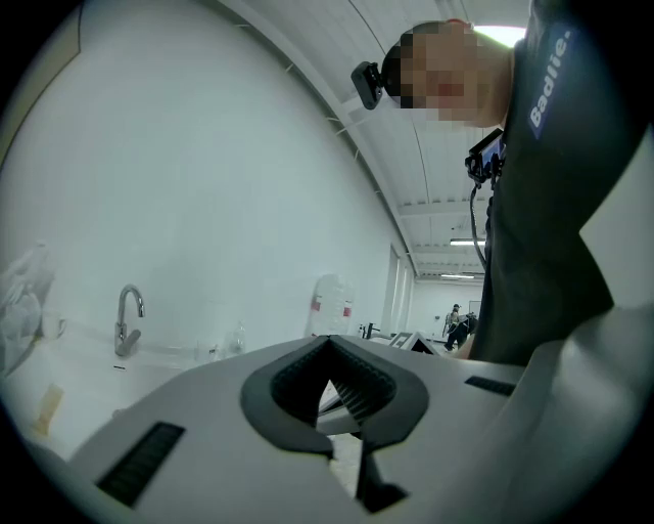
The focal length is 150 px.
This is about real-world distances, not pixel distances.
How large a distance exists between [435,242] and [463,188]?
6.632 ft

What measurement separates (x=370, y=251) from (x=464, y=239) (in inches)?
101.93

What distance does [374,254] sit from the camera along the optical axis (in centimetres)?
211.4

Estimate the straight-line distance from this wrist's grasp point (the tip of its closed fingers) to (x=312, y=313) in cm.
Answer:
101.1

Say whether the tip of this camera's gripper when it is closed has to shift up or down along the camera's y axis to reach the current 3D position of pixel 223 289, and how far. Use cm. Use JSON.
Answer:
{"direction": "down", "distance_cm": 6.4}

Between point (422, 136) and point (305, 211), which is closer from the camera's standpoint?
point (305, 211)

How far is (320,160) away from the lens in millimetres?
1158

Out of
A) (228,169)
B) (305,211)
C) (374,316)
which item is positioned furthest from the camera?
(374,316)

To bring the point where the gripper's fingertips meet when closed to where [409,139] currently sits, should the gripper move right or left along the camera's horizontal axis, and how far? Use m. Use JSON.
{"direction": "right", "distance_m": 0.986}

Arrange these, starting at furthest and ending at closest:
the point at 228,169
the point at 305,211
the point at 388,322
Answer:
the point at 388,322 → the point at 305,211 → the point at 228,169

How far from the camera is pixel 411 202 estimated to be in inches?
99.71

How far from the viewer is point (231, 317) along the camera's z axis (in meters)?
0.638

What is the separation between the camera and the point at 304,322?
40.46 inches

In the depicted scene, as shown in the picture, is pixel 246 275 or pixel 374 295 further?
pixel 374 295

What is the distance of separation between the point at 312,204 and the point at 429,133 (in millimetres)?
1698

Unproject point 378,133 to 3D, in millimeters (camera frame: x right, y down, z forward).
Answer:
(620, -1560, 1482)

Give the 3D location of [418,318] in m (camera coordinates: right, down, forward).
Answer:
(2.538, 1.546, 3.785)

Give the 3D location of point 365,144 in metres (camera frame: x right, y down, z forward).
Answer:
(0.435, -1.346, 1.474)

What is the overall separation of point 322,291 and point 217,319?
0.675m

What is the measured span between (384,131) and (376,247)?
1519 mm

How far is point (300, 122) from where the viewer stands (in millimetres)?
955

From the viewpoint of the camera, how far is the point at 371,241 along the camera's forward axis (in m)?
2.019

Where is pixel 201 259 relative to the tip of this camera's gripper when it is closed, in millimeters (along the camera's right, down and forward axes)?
(-531, -69, 431)

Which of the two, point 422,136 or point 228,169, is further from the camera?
point 422,136

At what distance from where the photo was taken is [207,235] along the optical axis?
55.9 cm

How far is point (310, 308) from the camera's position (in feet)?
3.544

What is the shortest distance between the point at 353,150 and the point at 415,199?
1.491 m
